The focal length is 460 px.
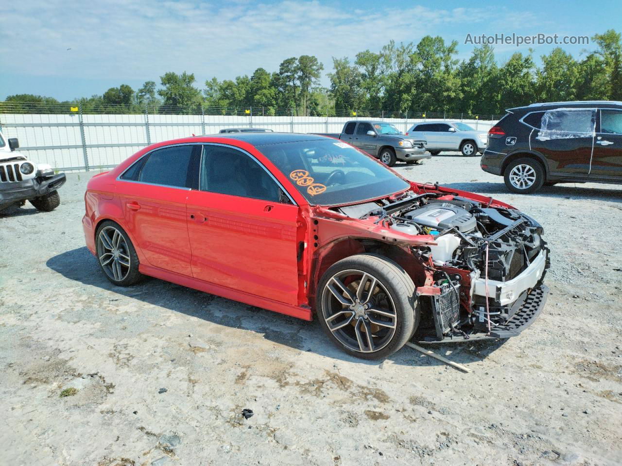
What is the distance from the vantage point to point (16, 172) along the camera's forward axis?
8.75 m

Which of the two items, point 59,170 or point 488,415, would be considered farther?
point 59,170

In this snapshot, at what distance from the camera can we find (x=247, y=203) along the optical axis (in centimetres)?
383

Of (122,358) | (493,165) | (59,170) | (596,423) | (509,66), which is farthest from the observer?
(509,66)

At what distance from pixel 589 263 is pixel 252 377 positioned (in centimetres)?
434

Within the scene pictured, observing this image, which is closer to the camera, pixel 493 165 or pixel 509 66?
pixel 493 165

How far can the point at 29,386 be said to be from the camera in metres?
3.22

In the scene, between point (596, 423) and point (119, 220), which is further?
point (119, 220)

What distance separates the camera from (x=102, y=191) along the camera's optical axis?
5102mm

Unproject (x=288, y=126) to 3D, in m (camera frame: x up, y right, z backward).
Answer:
(6.57, -1.36, -28.06)

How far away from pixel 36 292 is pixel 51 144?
50.0 ft

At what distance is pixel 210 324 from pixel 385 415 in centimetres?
192

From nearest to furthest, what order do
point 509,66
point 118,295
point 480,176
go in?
point 118,295, point 480,176, point 509,66

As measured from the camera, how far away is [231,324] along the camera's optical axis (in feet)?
13.6

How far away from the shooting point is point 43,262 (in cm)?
607

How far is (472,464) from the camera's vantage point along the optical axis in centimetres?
239

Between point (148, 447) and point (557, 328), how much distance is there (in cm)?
334

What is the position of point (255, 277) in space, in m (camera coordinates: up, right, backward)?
(-0.38, -0.47, -3.86)

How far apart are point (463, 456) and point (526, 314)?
4.83 ft

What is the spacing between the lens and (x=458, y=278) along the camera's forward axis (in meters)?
3.30

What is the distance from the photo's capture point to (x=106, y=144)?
19.4 meters

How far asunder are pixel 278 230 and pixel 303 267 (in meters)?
0.36

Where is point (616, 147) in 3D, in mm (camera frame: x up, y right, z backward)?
(1641, 5844, -8719)
